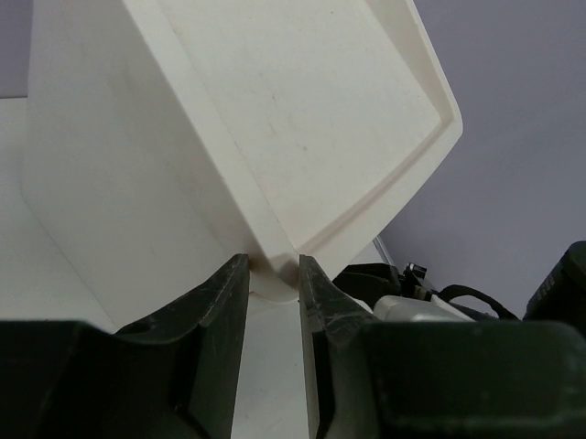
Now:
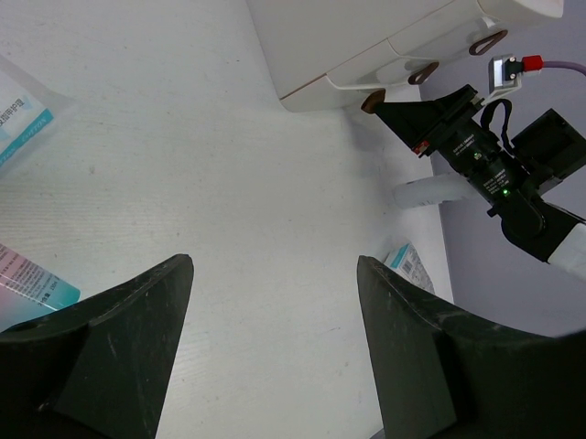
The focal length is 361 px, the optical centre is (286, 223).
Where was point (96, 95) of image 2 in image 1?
out of view
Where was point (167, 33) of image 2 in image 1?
out of view
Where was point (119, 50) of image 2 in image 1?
out of view
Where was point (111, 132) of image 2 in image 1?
out of view
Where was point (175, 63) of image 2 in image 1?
out of view
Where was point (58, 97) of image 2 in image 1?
out of view
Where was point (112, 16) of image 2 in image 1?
out of view
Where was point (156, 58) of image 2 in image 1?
out of view
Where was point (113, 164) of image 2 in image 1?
out of view
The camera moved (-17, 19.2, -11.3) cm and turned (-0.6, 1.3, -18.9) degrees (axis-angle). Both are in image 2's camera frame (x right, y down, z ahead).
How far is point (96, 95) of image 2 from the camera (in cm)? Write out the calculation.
In image 1: out of view, so can't triangulate
Depth ≈ 29.9 cm
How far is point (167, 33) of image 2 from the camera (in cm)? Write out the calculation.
In image 1: out of view, so can't triangulate
Depth ≈ 35.0 cm
